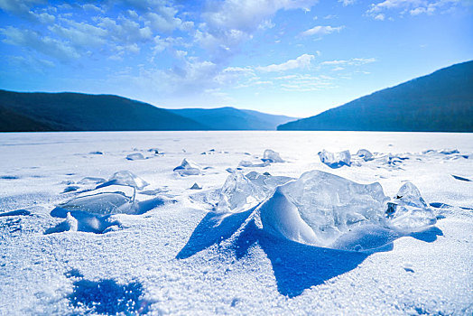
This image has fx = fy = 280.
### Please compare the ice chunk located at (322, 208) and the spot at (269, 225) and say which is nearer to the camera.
The spot at (269, 225) sits closer.

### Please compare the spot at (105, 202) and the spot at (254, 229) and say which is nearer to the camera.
The spot at (254, 229) sits closer.

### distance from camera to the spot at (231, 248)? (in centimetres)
The depth is 68.0 centimetres.

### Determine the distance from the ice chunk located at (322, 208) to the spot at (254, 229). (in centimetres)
About 25.8 centimetres, straight-line.

